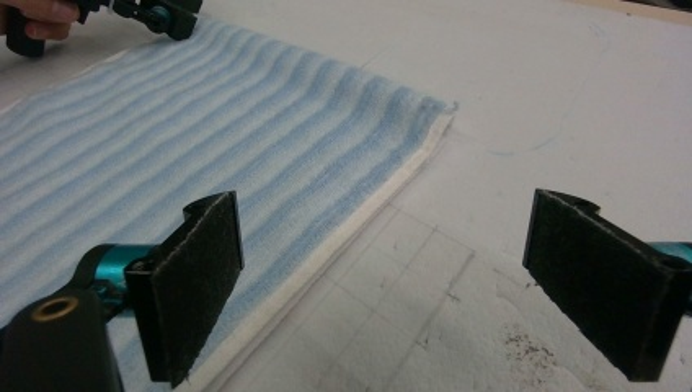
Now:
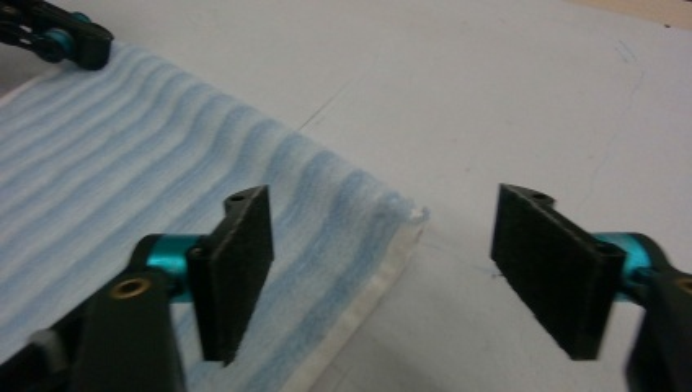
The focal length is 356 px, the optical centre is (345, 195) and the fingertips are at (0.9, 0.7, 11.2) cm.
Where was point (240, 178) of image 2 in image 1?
[314, 98]
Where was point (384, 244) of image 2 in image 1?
[427, 128]
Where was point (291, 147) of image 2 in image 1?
[354, 74]
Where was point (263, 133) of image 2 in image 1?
[332, 66]
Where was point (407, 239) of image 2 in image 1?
[443, 123]
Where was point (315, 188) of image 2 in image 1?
[375, 97]
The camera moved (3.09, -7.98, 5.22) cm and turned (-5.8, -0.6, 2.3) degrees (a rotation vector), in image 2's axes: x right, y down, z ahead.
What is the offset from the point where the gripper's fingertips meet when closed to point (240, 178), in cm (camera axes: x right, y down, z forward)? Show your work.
Match in image 1: (314, 98)
Lens distortion: small
With the camera's turn undone = (314, 98) rotated by (5.8, 0.6, -2.3) degrees = (312, 59)
Parallax in y = 59 − 178 = -119 px
Pixels from centre = 59 − 195 = -136 px
Depth = (focal length × move down − pixels from centre × move ahead) / parallax = (356 × (-7.98) − (-136) × 5.22) / (-119) = (-2840.88 − (-709.92)) / (-119) = -2130.96 / (-119) = 17.9 cm
Right of the camera = (x − centre x) × depth / focal length = (240 − 345) × 17.9 / 356 = -5.3 cm
Down from the camera = (y − centre y) × depth / focal length = (178 − 195) × 17.9 / 356 = -0.9 cm
From the fingertips = (right, down, depth) − fingertips = (-5.3, -0.9, 17.9) − (0.9, 0.7, 11.2) = (-6.2, -1.6, 6.7) cm
Between the fingers? no
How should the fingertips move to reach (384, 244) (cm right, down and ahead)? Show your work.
Match in image 1: (427, 128)
Lens distortion: small
With the camera's turn undone = (427, 128) rotated by (5.8, 0.6, -2.3) degrees = (429, 86)
Parallax in y = 86 − 244 = -158 px
Pixels from centre = 86 − 195 = -109 px
Depth = (focal length × move down − pixels from centre × move ahead) / parallax = (356 × (-7.98) − (-109) × 5.22) / (-158) = (-2840.88 − (-568.98)) / (-158) = -2271.9 / (-158) = 14.4 cm
Right of the camera = (x − centre x) × depth / focal length = (384 − 345) × 14.4 / 356 = 1.6 cm
Down from the camera = (y − centre y) × depth / focal length = (244 − 195) × 14.4 / 356 = 2.0 cm
From the fingertips = (right, down, depth) − fingertips = (1.6, 2.0, 14.4) − (0.9, 0.7, 11.2) = (0.7, 1.3, 3.2) cm
Between the fingers? no
